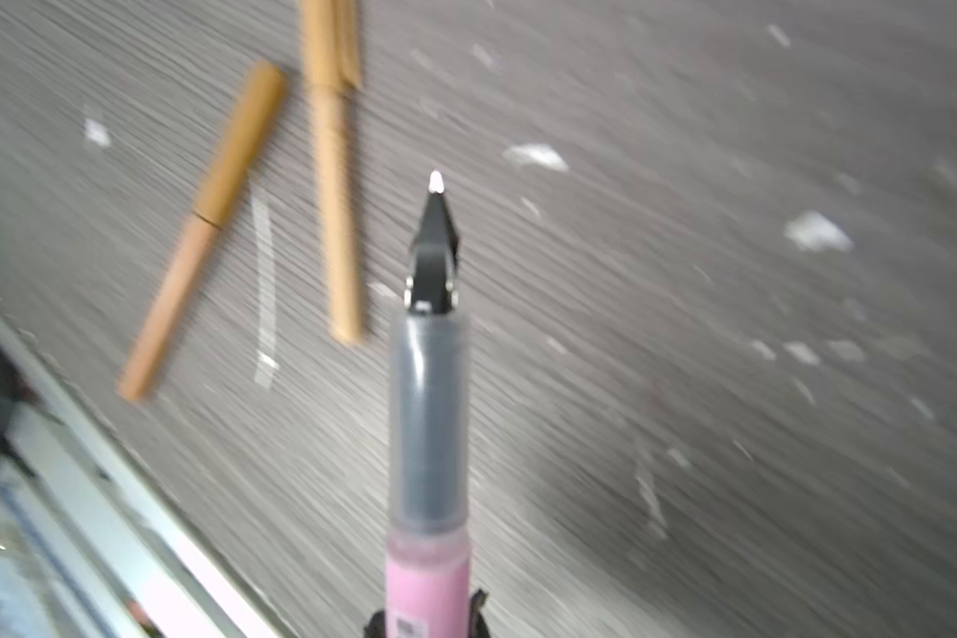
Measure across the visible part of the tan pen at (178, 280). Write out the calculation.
Real size ≈ 13.8 cm
Opposite edges: (125, 398), (276, 67)
Size in the image = sqrt((276 - 125)^2 + (398 - 67)^2) = 364 px
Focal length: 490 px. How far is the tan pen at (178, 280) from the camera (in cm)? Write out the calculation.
Distance = focal length * real size / size in the image = 490 * 13.8 / 364 = 18.6 cm
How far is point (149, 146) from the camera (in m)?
0.216
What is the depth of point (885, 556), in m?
0.119
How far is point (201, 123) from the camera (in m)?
0.204
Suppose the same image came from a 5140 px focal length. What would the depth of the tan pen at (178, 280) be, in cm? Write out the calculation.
Distance = focal length * real size / size in the image = 5140 * 13.8 / 364 = 194.9 cm
